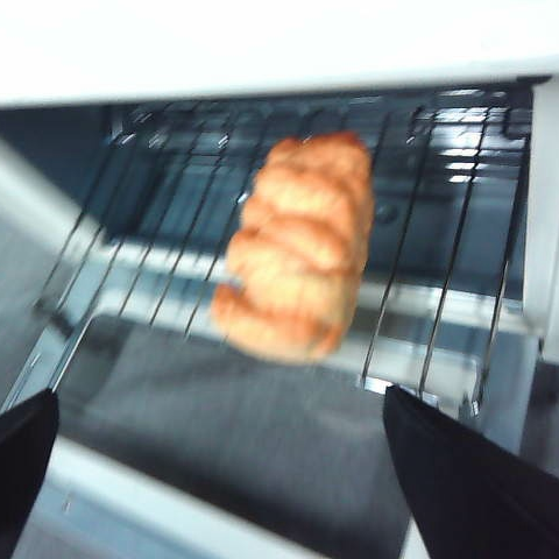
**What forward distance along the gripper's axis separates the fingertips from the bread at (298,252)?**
3.7 in

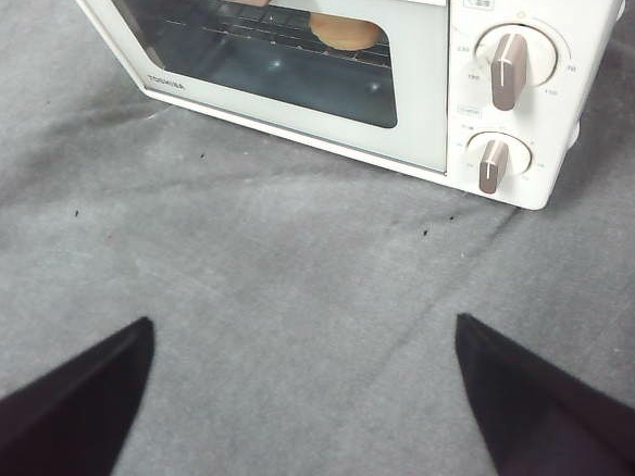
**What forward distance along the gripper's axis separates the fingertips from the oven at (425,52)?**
6.6 in

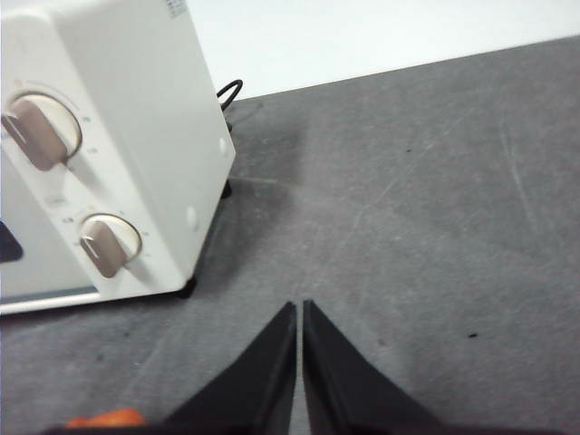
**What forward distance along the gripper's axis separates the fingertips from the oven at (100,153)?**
4.5 in

